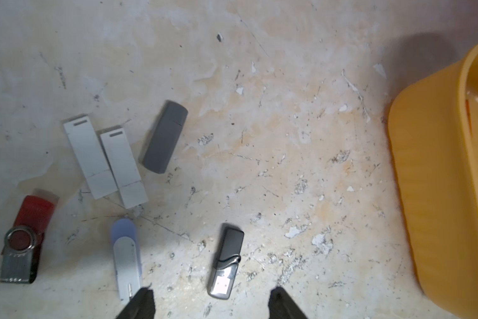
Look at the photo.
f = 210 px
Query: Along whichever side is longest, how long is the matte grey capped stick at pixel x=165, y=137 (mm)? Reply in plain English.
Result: The longest side of the matte grey capped stick at pixel x=165, y=137 is approximately 55 millimeters.
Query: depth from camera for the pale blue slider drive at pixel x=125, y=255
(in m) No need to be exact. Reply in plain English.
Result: Measured from the camera, the pale blue slider drive at pixel x=125, y=255 is 0.16 meters away.
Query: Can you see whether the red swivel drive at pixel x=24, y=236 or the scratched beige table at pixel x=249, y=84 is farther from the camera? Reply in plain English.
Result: For the red swivel drive at pixel x=24, y=236 versus the scratched beige table at pixel x=249, y=84, the deeper object is the scratched beige table.
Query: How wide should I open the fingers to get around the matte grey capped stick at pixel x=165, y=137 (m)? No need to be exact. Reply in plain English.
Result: The physical width of the matte grey capped stick at pixel x=165, y=137 comes out to 0.02 meters.
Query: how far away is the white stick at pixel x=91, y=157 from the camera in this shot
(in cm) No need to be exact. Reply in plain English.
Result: The white stick at pixel x=91, y=157 appears at a camera distance of 16 centimeters.
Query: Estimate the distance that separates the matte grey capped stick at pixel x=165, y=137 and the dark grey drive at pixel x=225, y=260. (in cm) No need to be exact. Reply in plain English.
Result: The distance from the matte grey capped stick at pixel x=165, y=137 to the dark grey drive at pixel x=225, y=260 is 10 centimeters.
